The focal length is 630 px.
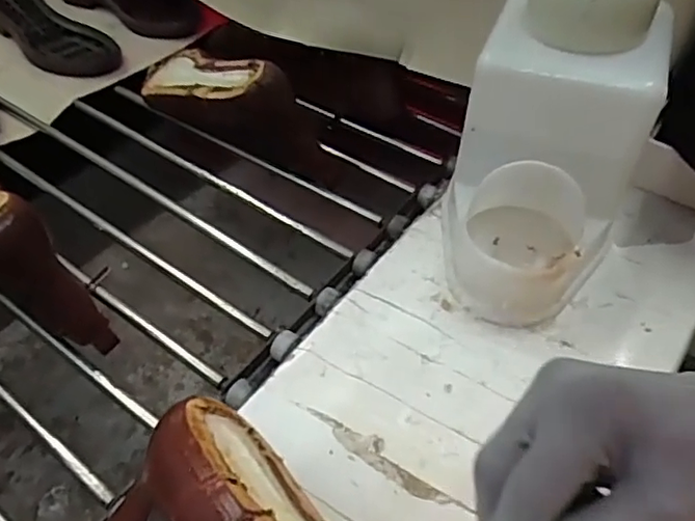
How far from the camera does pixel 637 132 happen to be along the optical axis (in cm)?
47.8

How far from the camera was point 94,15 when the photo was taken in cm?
88.6

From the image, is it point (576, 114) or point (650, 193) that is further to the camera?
point (650, 193)

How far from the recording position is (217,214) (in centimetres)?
85.4

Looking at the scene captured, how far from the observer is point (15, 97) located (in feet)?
2.51

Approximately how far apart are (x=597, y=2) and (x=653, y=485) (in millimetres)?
349

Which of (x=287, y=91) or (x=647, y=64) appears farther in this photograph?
(x=287, y=91)

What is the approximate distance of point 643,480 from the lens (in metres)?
0.23

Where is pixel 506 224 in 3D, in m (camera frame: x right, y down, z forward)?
(0.127, -0.029, 0.516)

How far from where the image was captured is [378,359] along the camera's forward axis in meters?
0.47

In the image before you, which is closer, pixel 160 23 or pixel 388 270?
pixel 388 270

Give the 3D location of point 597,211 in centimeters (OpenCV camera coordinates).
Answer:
(19.7, -3.9, 51.3)

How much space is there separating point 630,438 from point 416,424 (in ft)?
0.71

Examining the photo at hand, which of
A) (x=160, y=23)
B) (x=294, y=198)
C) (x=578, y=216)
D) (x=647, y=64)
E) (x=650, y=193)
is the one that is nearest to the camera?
(x=647, y=64)

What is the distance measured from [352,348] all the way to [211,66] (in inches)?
13.84

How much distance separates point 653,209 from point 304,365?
35.6 centimetres

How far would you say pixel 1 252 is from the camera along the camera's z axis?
44.9 cm

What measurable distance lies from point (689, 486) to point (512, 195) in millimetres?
302

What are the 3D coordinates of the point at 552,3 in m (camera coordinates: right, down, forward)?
(0.147, -0.185, 0.466)

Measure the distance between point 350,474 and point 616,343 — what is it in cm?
23.1

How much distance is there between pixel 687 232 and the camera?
578 millimetres

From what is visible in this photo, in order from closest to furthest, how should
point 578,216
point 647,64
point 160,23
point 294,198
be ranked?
point 647,64, point 578,216, point 294,198, point 160,23

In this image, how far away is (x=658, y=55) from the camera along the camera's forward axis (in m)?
0.47
